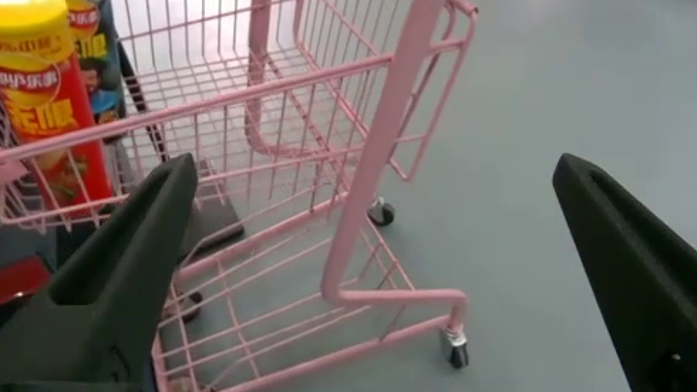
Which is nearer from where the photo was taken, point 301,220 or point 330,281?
point 330,281

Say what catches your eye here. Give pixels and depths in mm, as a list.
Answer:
- red can (33, 93): 368 mm
- dark can (83, 16): 448 mm

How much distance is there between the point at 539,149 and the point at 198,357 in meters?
1.124

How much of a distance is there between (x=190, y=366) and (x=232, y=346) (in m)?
0.105

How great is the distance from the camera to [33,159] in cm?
40.1

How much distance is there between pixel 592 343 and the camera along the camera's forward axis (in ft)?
3.450

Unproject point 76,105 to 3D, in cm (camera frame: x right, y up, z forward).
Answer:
(-23.8, 7.9, 40.1)

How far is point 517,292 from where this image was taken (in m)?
1.140

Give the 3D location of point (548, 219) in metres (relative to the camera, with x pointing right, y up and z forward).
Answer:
(0.534, -0.063, 1.281)

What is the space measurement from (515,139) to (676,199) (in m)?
0.465

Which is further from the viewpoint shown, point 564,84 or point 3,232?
point 564,84

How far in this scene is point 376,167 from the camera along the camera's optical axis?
500mm

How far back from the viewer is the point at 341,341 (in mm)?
998

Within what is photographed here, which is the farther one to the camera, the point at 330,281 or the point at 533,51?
the point at 533,51

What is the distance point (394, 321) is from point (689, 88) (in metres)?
1.490

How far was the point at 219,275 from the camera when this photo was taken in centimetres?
107.8

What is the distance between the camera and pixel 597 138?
1.506 metres

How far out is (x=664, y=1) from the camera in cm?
211.0
